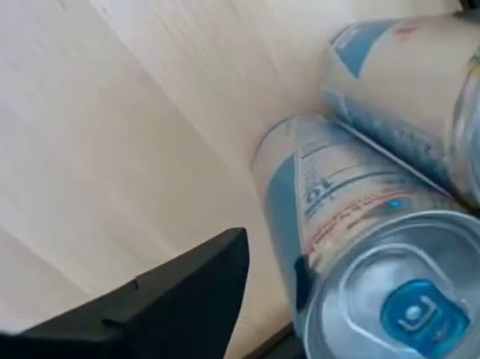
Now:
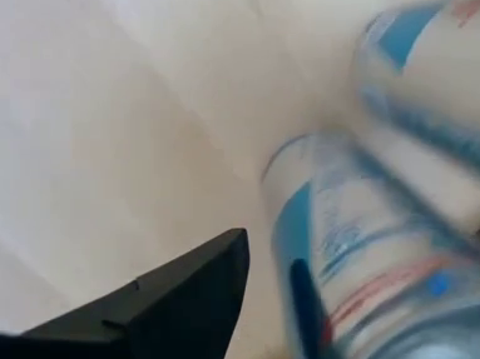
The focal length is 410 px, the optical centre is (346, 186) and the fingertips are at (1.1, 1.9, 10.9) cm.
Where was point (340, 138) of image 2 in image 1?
[315, 119]
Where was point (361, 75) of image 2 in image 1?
[328, 78]
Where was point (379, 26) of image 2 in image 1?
[342, 40]
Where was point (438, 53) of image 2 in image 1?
[382, 64]
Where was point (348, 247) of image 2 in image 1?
[324, 192]
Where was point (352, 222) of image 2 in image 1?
[328, 177]
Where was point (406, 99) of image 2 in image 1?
[359, 99]
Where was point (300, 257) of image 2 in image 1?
[287, 208]
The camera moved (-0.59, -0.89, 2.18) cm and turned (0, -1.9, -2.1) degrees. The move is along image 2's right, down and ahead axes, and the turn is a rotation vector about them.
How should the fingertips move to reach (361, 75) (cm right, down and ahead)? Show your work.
In image 1: (328, 78)
Lens distortion: small
Without the rotation = (328, 78) rotated by (0, 1.9, 2.1) degrees = (346, 78)
Disparity in x = 346 − 361 = -15 px
Pixels from centre = 346 − 346 = 0 px
Depth = (focal length × move right − pixels from centre × move ahead) / disparity = (410 × (-0.59) − 0 × 2.18) / (-15) = (-241.9 − 0) / (-15) = -241.9 / (-15) = 16.1 cm
Right of the camera = (x − centre x) × depth / focal length = (361 − 346) × 16.1 / 410 = 0.6 cm
Down from the camera = (y − centre y) × depth / focal length = (75 − 186) × 16.1 / 410 = -4.4 cm
From the fingertips = (right, down, depth) − fingertips = (0.6, -4.4, 16.1) − (1.1, 1.9, 10.9) = (-0.5, -6.3, 5.2) cm
Between the fingers? no
